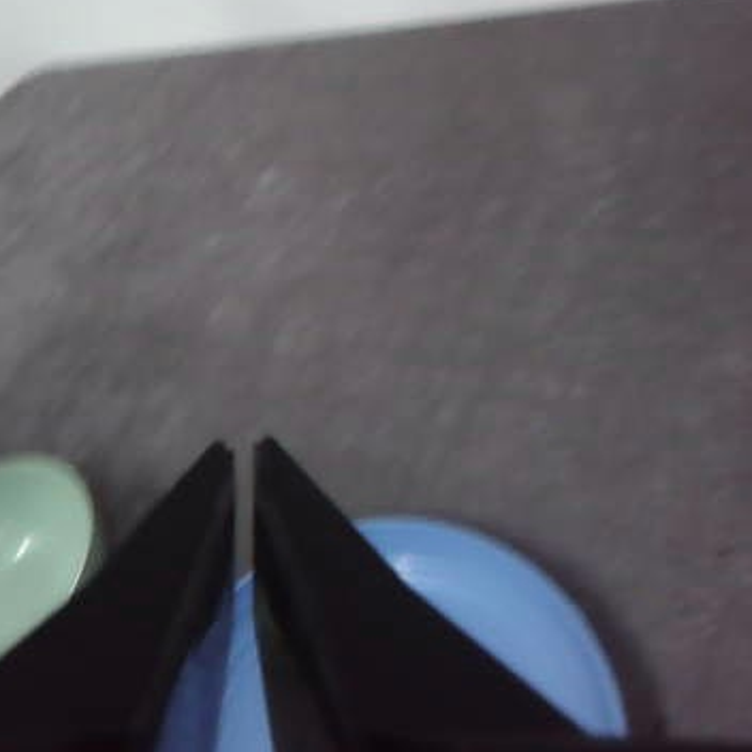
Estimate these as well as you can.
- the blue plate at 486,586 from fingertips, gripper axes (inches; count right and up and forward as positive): [4, -9, 10]
